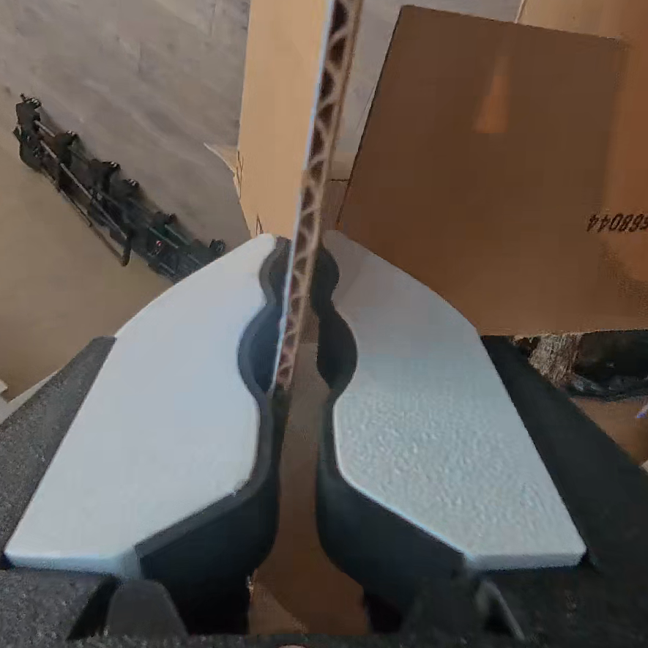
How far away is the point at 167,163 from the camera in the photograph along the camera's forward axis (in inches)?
90.82

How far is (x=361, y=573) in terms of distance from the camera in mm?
79

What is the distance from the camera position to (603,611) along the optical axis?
6.2 cm

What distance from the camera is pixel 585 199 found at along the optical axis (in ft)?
0.669

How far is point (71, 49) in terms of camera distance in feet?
7.394

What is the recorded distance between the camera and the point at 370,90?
5.169 ft

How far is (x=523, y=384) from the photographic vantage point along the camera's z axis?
0.088 metres

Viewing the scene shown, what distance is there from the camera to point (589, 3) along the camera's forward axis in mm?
229

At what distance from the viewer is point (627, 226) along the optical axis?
0.216m
